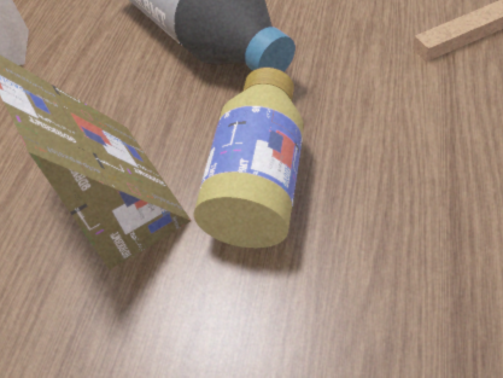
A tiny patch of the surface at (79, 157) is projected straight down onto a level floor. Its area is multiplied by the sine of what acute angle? 27 deg
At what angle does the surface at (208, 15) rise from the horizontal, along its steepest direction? 49 deg
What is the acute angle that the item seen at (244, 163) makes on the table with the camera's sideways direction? 80 deg
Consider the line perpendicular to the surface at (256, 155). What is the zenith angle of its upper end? 15 deg
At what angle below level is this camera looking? 55 deg
